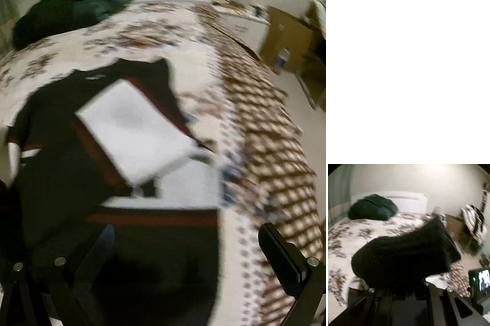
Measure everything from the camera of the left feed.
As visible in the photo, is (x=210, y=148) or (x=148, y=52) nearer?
(x=210, y=148)

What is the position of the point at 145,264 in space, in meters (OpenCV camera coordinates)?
(-0.030, 0.152, 0.232)

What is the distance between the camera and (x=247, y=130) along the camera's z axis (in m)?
0.342

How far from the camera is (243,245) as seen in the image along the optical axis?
248mm

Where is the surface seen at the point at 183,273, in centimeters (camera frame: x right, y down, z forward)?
(2.6, 16.8, 22.5)

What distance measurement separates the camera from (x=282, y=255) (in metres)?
0.067

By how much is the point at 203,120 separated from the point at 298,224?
0.973ft

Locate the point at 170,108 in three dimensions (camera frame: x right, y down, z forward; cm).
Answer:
(1.3, -10.9, 33.6)

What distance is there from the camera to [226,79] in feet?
1.389

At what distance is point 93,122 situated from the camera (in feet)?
1.102

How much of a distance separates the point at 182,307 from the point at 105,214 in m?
0.194

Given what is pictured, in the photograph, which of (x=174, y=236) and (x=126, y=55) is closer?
(x=174, y=236)

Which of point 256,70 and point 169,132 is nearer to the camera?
point 169,132

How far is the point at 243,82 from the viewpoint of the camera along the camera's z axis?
419 mm

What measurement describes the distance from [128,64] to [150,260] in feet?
1.680

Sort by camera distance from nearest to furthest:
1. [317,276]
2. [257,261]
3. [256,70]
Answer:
[317,276] < [257,261] < [256,70]

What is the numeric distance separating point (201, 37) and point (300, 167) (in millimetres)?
623

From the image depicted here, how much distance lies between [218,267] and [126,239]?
15.2 cm

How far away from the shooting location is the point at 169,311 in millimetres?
194

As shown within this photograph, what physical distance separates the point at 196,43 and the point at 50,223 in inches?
27.95

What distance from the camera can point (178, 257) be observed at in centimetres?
23.7

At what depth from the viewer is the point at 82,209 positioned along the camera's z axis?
0.269 meters

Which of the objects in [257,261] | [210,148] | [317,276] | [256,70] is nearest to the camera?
[317,276]
